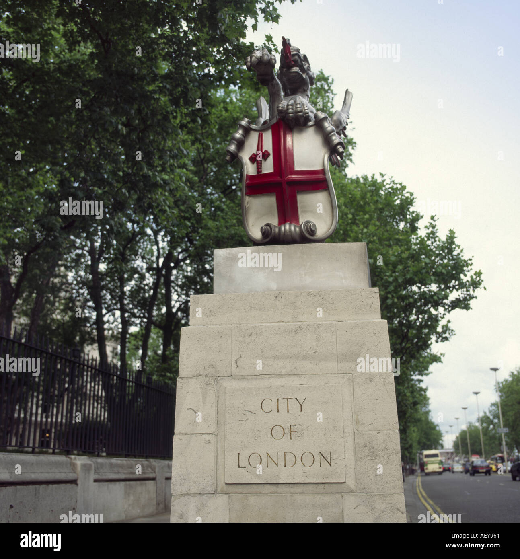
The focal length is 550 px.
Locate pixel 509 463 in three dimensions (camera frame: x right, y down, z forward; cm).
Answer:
(3195, 2359, 7006)

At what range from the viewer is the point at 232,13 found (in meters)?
9.60

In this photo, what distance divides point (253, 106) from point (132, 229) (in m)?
8.03

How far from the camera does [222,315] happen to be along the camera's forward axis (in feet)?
16.5

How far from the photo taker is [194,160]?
2286 cm

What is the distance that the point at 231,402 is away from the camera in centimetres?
469

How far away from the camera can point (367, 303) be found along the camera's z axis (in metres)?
4.87

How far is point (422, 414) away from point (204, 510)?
215 feet

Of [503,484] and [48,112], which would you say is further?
[503,484]

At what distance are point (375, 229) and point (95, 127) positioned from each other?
11.1 m

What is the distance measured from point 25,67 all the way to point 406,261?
1347cm

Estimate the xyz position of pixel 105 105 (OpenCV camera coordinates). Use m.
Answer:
(-3.18, -3.56, 11.24)

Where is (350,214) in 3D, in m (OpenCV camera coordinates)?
(3.39, -2.45, 20.53)

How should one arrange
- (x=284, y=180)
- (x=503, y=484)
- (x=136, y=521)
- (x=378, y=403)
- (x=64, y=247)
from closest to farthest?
(x=378, y=403) < (x=284, y=180) < (x=136, y=521) < (x=64, y=247) < (x=503, y=484)

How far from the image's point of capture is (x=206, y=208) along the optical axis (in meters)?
21.0

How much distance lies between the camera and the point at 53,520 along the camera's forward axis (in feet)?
23.1

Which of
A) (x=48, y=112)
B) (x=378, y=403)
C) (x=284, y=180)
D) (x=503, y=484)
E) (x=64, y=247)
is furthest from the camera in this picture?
(x=503, y=484)

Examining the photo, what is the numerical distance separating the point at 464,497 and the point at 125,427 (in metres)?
14.5

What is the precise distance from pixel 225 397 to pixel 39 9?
9.73 meters

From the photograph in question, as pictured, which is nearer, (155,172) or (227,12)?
(227,12)

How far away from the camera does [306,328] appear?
4.80 m

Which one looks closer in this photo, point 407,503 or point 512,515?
point 512,515

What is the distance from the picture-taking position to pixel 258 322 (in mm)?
4957
